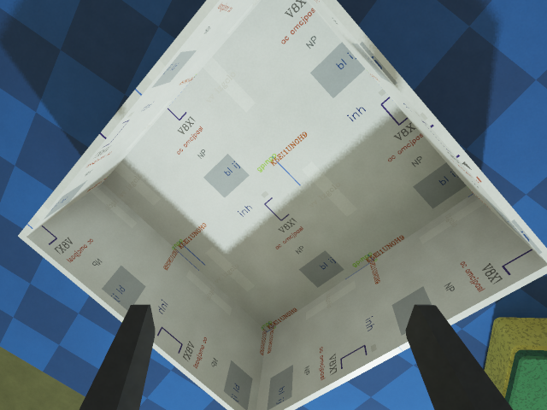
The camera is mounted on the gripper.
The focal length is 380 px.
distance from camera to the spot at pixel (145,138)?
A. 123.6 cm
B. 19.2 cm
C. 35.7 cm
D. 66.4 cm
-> B
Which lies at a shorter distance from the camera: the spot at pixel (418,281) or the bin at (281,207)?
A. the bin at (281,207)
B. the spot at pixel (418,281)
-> B
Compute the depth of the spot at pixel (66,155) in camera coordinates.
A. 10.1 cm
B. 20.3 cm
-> B
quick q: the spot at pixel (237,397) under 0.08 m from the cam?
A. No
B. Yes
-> A
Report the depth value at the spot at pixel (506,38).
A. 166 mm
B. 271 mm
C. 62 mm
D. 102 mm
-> A
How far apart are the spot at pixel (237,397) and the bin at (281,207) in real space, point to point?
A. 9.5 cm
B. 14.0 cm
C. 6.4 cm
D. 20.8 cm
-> A
